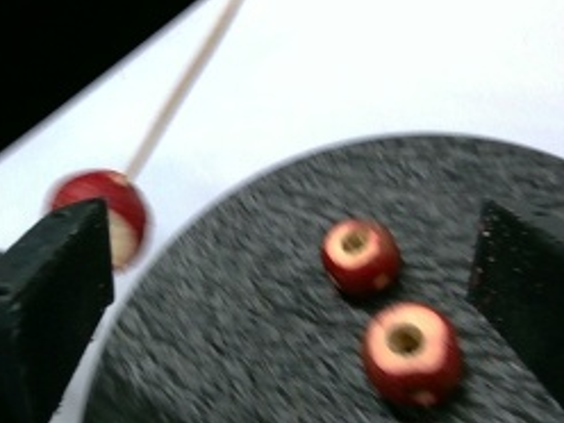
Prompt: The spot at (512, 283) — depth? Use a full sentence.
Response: The spot at (512, 283) is at a depth of 9.1 centimetres.

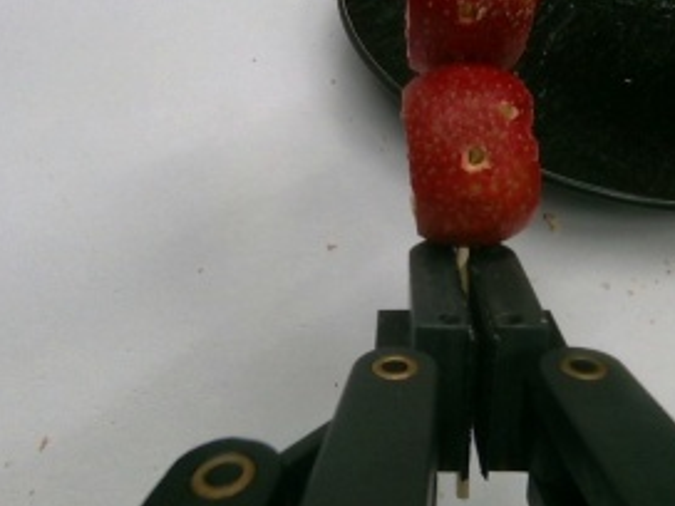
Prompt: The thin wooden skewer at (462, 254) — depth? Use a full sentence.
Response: The thin wooden skewer at (462, 254) is at a depth of 9.3 centimetres.

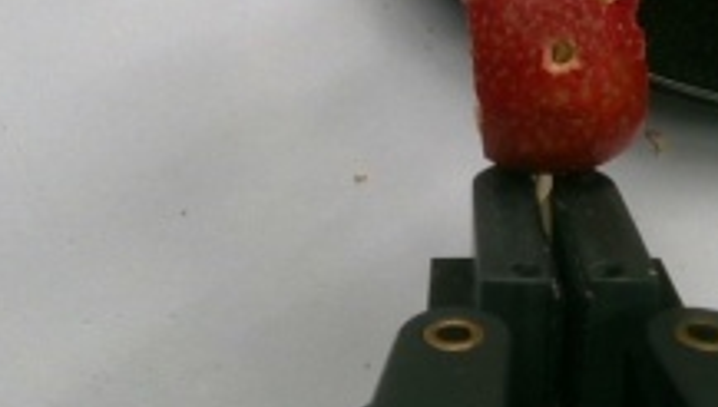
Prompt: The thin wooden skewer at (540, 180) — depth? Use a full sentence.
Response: The thin wooden skewer at (540, 180) is at a depth of 9.3 centimetres.

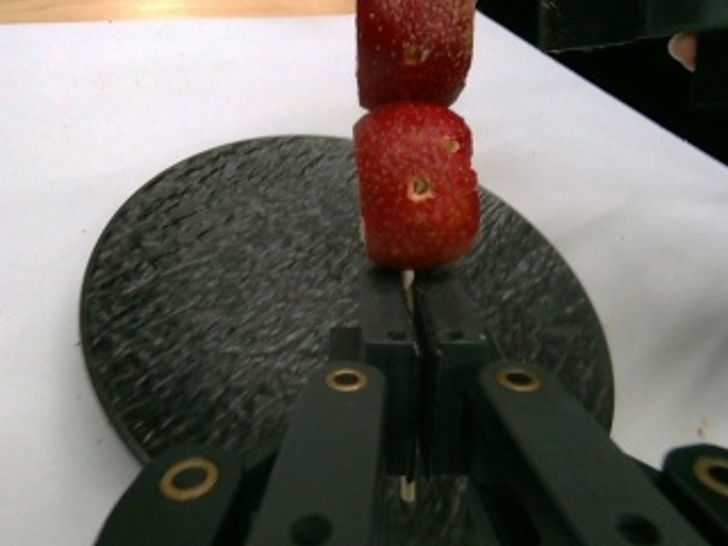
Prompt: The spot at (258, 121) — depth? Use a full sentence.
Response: The spot at (258, 121) is at a depth of 30.4 centimetres.

